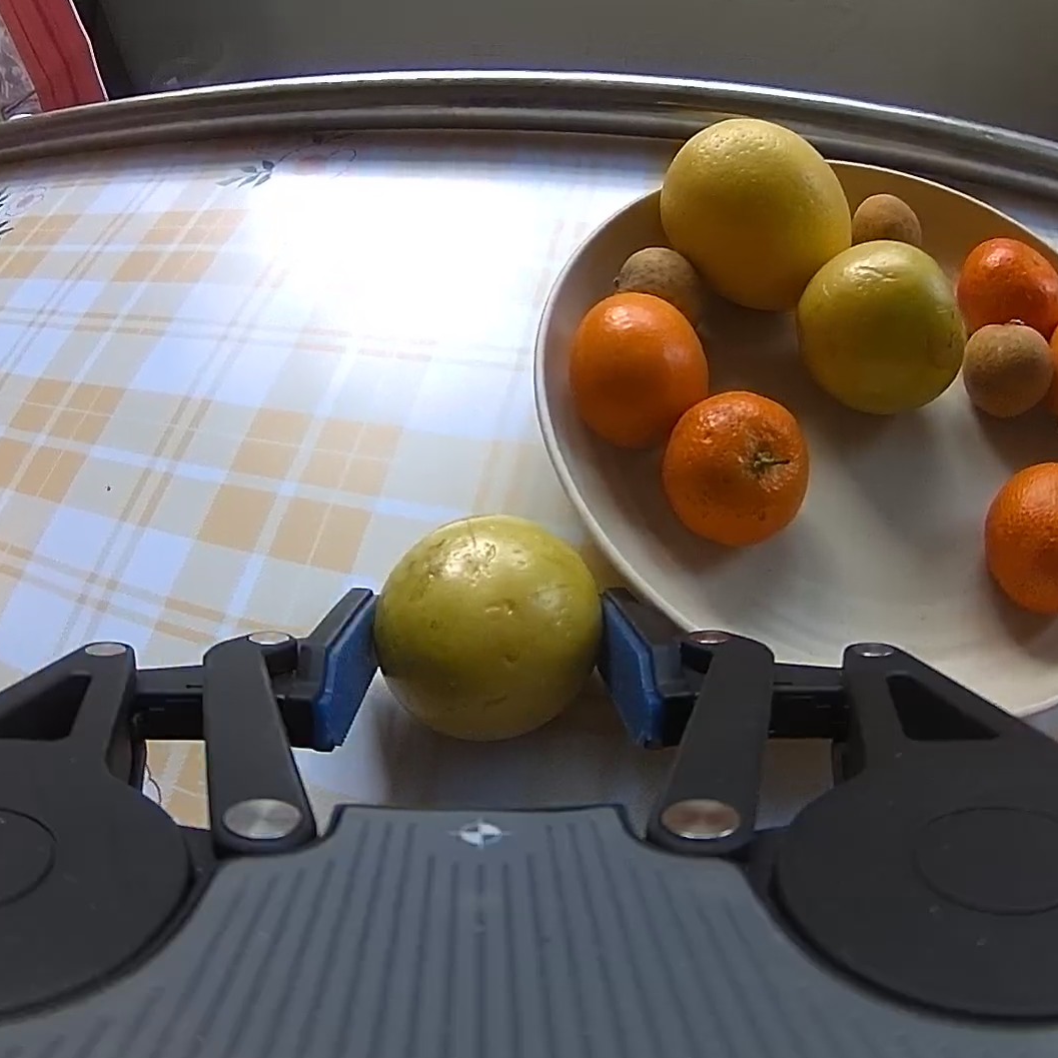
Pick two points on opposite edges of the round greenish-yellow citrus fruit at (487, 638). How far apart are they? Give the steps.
Actual span ~ 4.0 cm
Edge pixels: (487, 515), (487, 740)
Apparent span = 740 - 515 = 225 px
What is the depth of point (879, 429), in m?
0.189
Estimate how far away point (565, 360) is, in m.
0.194
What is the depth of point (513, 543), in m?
0.128
